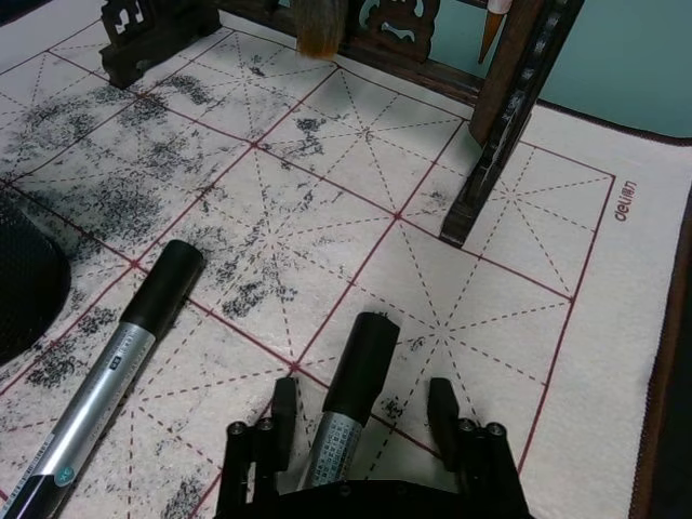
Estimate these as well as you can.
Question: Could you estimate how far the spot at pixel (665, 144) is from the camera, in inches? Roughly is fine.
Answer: 11 in.

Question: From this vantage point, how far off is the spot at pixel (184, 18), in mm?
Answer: 306 mm.

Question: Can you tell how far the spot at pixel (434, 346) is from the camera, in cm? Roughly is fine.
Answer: 20 cm.

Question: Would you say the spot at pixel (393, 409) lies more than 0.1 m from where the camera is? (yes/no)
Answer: Yes.

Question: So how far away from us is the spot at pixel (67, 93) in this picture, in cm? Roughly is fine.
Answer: 29 cm.

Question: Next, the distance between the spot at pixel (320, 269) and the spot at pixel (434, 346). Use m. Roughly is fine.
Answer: 0.07 m.

